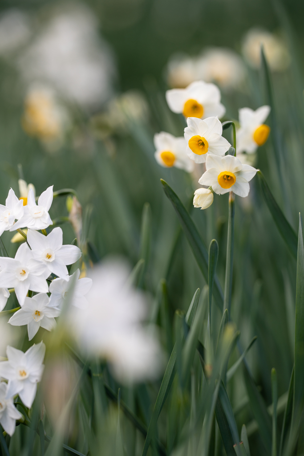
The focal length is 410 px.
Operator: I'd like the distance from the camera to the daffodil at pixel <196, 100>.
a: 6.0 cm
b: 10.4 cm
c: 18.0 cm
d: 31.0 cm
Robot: d
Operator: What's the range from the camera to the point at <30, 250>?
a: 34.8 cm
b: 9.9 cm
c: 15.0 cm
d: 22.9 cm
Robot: d
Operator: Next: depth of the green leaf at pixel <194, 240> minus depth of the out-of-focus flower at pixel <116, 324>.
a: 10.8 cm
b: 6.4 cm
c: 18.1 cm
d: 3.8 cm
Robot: b
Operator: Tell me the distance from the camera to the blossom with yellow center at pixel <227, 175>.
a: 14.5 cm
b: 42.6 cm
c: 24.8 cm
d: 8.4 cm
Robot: c
